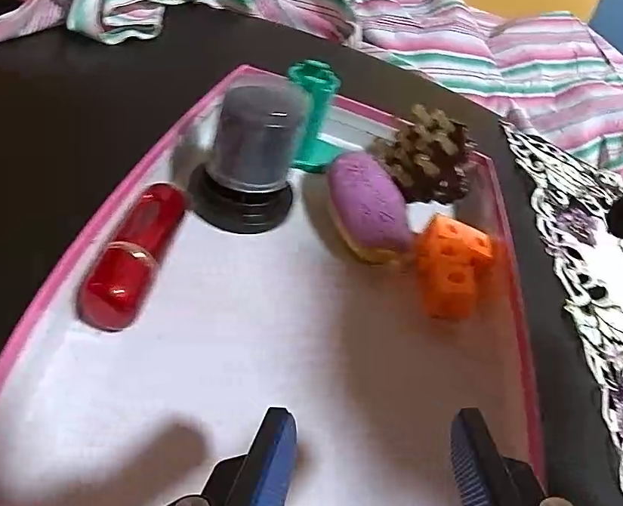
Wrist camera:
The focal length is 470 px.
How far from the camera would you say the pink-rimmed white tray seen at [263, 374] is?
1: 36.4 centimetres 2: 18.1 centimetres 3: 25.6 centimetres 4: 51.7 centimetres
2
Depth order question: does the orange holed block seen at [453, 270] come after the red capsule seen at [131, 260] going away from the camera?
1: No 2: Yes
2
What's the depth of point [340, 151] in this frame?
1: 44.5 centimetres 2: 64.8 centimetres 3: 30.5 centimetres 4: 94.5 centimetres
3
